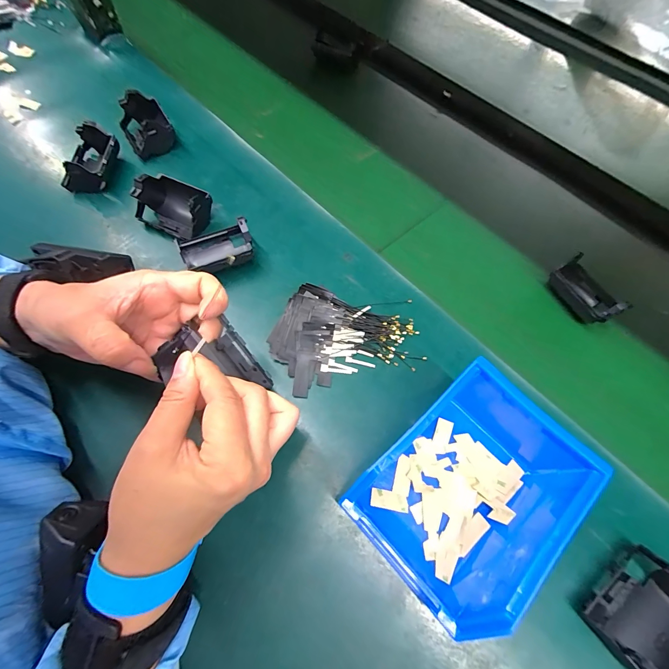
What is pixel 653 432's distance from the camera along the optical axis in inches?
12.34

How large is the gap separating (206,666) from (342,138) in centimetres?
55.9

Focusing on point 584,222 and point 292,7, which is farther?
point 292,7

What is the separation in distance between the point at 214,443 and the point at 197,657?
0.175 metres

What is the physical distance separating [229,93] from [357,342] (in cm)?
44.0

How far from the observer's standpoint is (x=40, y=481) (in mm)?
225

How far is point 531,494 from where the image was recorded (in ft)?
0.866

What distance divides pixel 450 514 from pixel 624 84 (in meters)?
0.806

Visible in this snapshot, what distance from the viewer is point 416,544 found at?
247 mm

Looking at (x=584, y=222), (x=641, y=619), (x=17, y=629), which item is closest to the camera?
(x=17, y=629)

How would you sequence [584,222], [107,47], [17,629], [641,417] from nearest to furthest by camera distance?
[17,629] < [641,417] < [584,222] < [107,47]

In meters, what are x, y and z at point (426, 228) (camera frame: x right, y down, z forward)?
(0.110, -0.126, 0.397)

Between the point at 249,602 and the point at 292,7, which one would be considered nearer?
the point at 249,602

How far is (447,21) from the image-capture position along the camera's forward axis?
2.151 feet

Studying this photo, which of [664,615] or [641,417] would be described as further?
[641,417]

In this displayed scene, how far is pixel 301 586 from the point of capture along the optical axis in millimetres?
241

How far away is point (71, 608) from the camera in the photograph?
0.635 ft

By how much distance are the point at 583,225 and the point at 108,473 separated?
22.69 inches

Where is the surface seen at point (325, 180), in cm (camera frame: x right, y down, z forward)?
(-1.3, -20.5, 44.4)

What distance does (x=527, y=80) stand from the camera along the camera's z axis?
572 mm

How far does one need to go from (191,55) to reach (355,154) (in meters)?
0.331

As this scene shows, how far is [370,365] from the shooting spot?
0.311 metres

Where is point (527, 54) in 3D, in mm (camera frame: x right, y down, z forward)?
(353, -512, 612)
